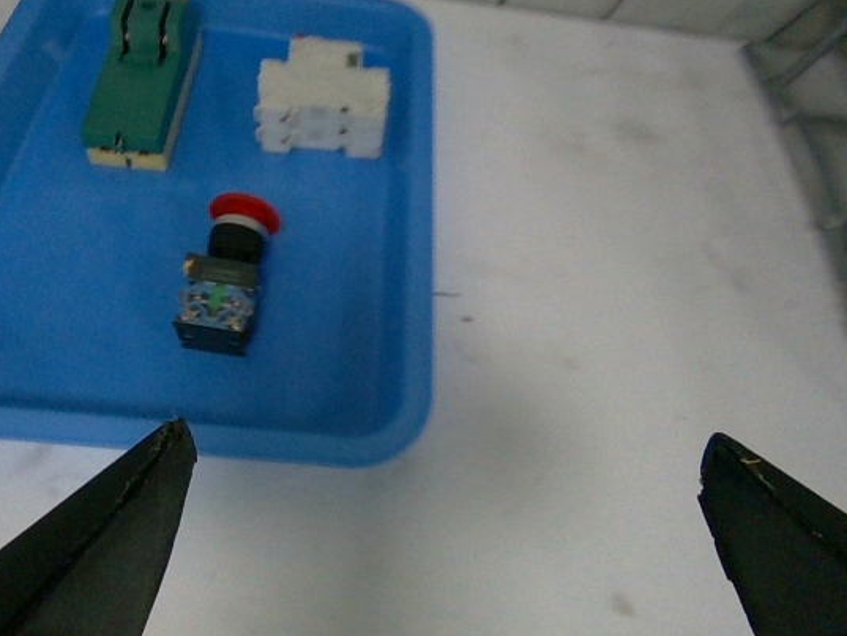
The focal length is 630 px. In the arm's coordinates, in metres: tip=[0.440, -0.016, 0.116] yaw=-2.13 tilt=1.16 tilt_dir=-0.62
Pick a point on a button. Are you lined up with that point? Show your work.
Button: at (226, 275)
Spot straight below the gripper: (331, 623)
Error right in the image ≈ -0.061 m
Error up in the image ≈ 0.141 m
Image right, in the arm's axes = (cos(yaw), sin(yaw)) = (cos(-2.13), sin(-2.13)) = (-0.531, -0.848)
Image up, in the arm's axes = (-sin(yaw), cos(yaw)) = (0.848, -0.531)
Move = error right * image right + error up * image up = -0.061 * (-0.531, -0.848) + 0.141 * (0.848, -0.531) = (0.152, -0.023) m
New position = tip + move = (0.440, -0.016) + (0.152, -0.023) = (0.592, -0.039) m
Length of the move = sqrt(0.152^2 + (-0.023)^2) = 0.154 m
Lined up (within 0.02 m)? 0.154 >= 0.02, so no
